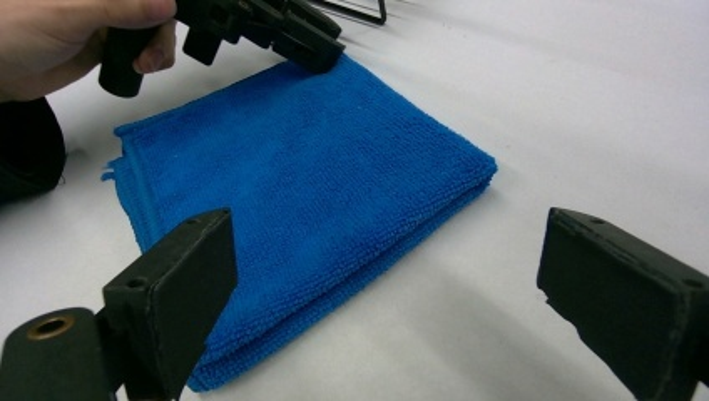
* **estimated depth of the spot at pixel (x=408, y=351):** 13.5 cm
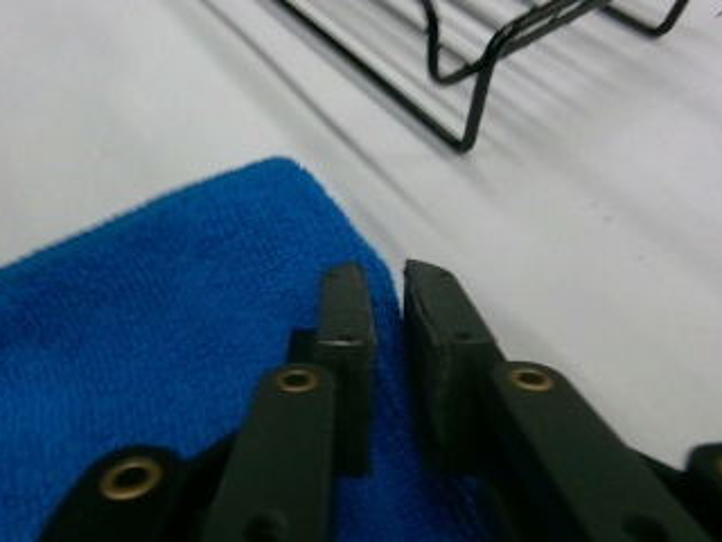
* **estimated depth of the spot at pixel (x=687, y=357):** 12.7 cm
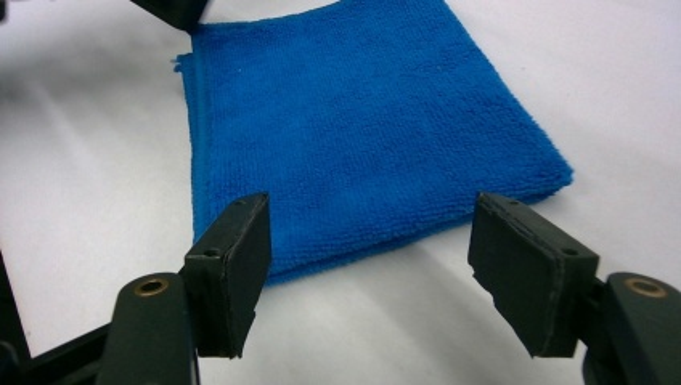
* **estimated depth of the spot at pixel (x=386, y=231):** 13.7 cm
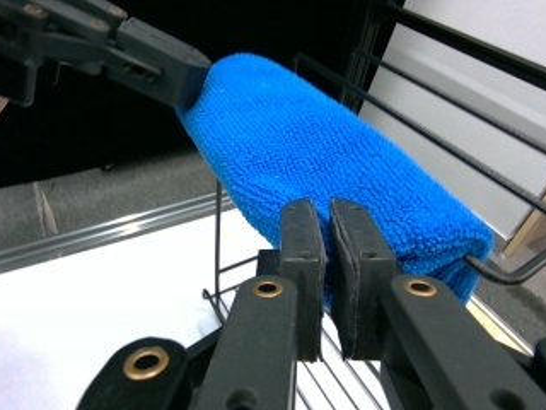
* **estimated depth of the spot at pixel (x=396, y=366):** 6.8 cm
